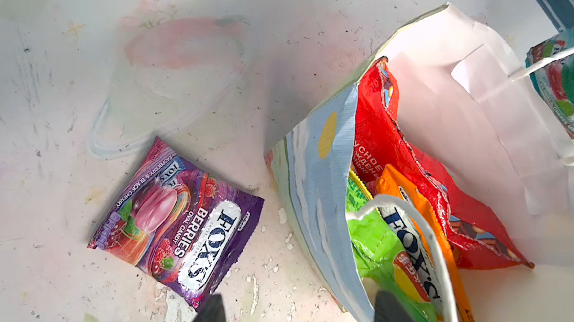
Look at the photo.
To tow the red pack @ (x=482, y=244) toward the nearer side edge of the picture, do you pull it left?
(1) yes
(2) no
2
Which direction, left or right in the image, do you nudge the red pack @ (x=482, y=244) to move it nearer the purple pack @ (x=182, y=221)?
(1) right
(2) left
2
